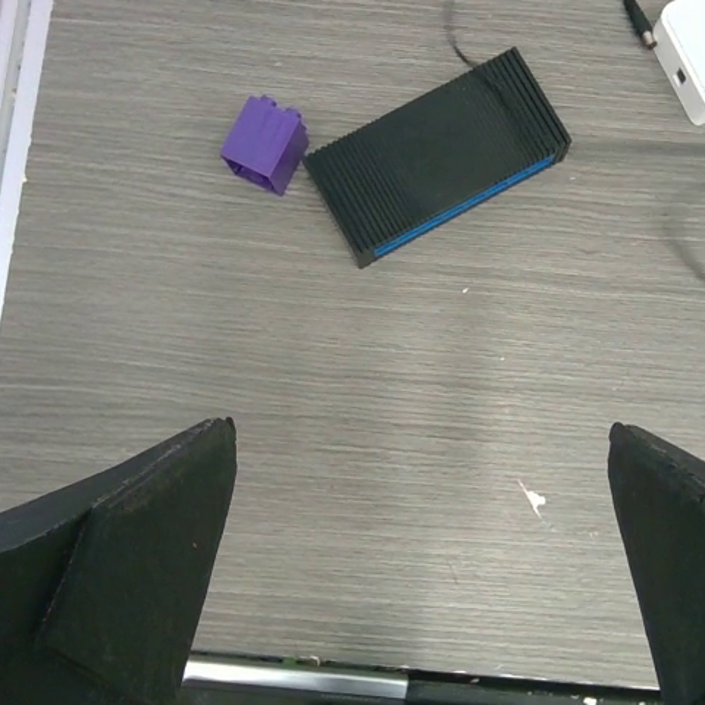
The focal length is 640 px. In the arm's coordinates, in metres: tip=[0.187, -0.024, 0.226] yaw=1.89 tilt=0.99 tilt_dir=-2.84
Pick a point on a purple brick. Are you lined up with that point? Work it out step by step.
Purple brick: at (265, 146)
Where the gripper would land if it went straight down: (416, 432)
Gap right in the picture ≈ -0.083 m
Gap up in the picture ≈ 0.156 m
Picture right, in the arm's axes = (cos(yaw), sin(yaw)) = (cos(1.89), sin(1.89)) = (-0.314, 0.949)
Picture up, in the arm's axes = (-sin(yaw), cos(yaw)) = (-0.949, -0.314)
Move = gap right · picture right + gap up · picture up = -0.083 · (-0.314, 0.949) + 0.156 · (-0.949, -0.314) = (-0.122, -0.128) m
Goal = tip + move = (0.187, -0.024) + (-0.122, -0.128) = (0.065, -0.152) m
Length of the move = √((-0.122)² + (-0.128)²) = 0.177 m
Lined up (within 0.02 m)? 0.177 ≥ 0.02, so no
